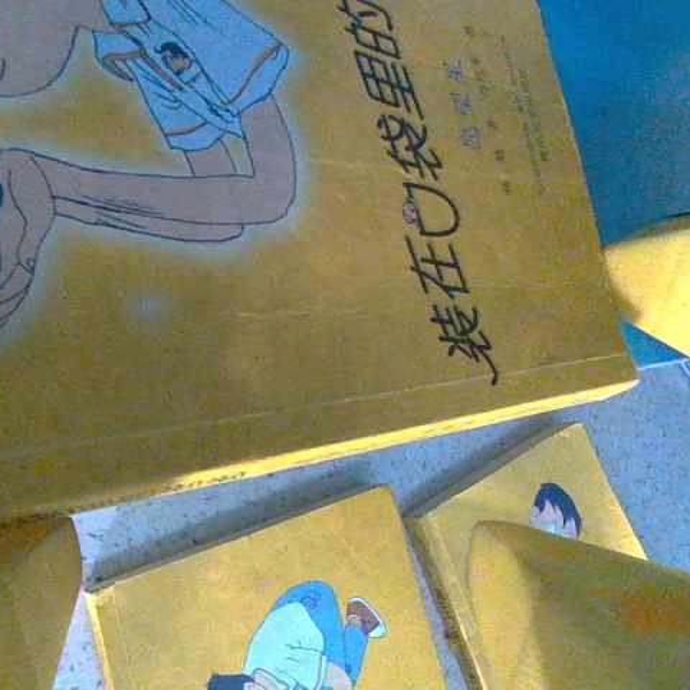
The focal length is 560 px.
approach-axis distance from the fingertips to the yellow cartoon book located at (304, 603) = 9.8 centimeters.
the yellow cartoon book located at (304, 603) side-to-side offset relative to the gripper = 1.4 centimeters to the right.
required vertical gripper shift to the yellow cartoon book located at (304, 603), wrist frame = 13.8 centimeters down.
